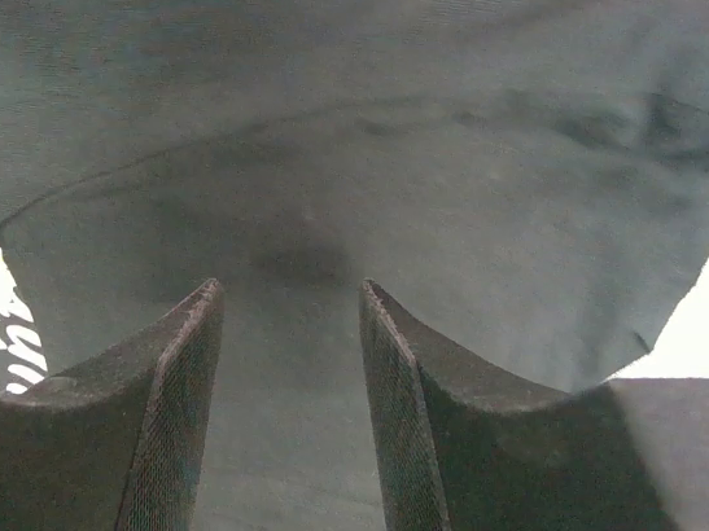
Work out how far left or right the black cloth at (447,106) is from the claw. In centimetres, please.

Right 4.8 cm

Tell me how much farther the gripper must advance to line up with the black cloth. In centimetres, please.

About 4.6 cm

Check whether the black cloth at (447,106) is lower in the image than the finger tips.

No

